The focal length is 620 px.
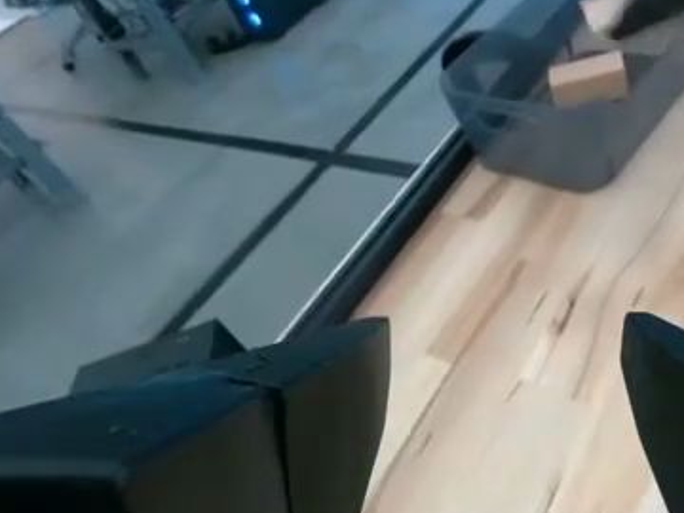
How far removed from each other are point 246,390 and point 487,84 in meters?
0.499

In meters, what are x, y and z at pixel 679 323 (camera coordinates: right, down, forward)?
(0.193, 0.039, 0.328)

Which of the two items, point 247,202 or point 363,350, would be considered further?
point 247,202

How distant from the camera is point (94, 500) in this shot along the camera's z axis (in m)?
0.039

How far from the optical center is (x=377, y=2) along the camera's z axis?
3.257 meters

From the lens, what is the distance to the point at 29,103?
426.1 centimetres

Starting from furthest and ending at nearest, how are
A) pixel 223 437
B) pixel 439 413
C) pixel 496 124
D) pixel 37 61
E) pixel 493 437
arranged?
pixel 37 61 > pixel 496 124 > pixel 439 413 > pixel 493 437 > pixel 223 437

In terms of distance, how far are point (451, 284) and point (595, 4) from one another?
0.211 meters

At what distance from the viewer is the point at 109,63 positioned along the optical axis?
425.2cm

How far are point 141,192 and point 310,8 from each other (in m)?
1.488

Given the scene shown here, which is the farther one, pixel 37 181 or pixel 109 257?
pixel 37 181

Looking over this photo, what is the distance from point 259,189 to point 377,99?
1.960ft

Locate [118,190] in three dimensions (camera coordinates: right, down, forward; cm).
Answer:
(-96.2, -29.2, 290.2)

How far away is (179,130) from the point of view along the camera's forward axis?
3108 mm

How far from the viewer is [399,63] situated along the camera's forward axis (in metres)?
2.653

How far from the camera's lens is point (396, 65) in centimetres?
265.5

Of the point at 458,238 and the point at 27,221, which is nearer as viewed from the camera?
the point at 458,238

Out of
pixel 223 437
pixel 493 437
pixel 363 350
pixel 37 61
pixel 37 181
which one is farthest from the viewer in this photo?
pixel 37 61

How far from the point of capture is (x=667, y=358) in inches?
3.13

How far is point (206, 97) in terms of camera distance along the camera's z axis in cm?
326.6

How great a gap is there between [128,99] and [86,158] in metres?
0.548

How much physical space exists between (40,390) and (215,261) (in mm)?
649

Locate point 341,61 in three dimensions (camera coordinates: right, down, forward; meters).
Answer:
(0.005, -0.916, 2.908)
